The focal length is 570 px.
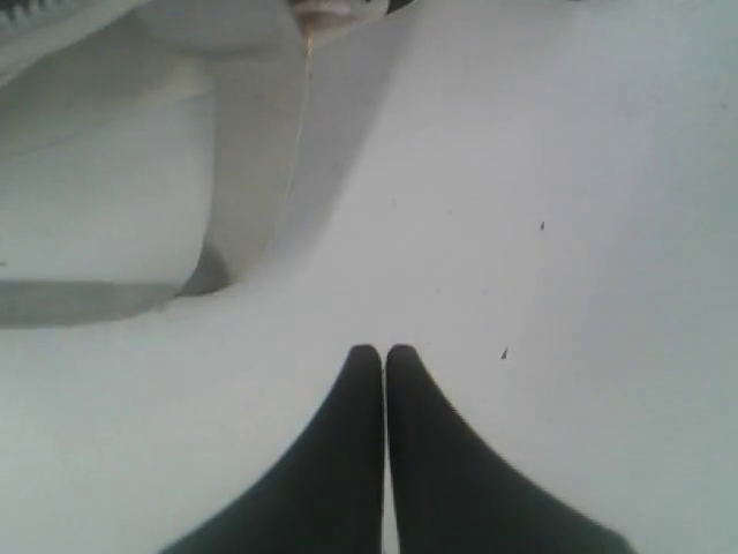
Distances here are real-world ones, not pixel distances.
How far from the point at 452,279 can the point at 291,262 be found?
0.228ft

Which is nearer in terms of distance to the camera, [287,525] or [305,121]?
[287,525]

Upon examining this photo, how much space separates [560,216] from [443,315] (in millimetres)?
66

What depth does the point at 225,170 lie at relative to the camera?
0.773 feet

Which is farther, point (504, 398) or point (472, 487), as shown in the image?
point (504, 398)

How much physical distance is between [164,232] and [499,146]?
14.5 cm

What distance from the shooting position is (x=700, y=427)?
254 mm

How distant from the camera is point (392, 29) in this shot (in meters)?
0.235

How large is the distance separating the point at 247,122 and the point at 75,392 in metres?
0.134

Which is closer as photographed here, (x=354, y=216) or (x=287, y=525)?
(x=287, y=525)

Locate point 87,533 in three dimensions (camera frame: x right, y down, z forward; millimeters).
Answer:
(-120, 121, 246)

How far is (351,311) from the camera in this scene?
0.799ft

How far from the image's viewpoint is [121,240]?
0.236m

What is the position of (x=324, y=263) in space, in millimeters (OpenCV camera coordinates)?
(-18, 5, 241)

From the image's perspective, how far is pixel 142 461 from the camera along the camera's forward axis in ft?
0.802

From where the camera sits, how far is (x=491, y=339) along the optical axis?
0.247 metres

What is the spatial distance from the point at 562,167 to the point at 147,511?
23.0cm

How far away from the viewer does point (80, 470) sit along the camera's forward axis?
0.798 ft

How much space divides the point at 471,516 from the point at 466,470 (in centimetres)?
1.1

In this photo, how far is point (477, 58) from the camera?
0.779 ft

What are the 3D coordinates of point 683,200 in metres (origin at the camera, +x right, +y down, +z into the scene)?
(0.135, -0.022, 0.246)
